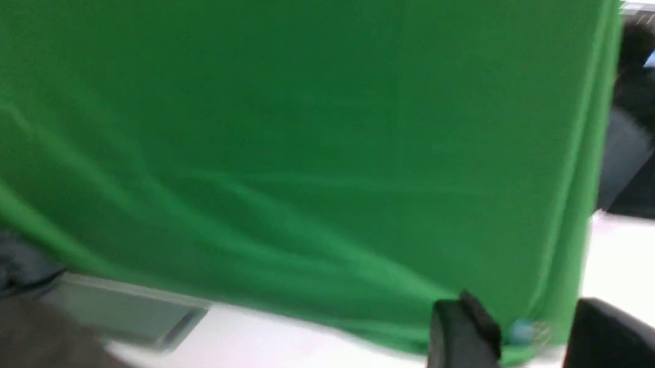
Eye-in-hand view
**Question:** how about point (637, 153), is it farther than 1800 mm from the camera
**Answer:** No.

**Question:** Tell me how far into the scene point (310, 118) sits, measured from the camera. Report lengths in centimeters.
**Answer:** Around 65.0 cm.

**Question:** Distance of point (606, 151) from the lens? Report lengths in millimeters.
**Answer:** Around 1268 mm.

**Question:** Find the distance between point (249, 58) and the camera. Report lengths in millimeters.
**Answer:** Around 645 mm.

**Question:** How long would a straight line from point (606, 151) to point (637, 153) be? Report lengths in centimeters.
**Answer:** Around 12.4 cm.

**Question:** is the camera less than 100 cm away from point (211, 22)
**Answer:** Yes.

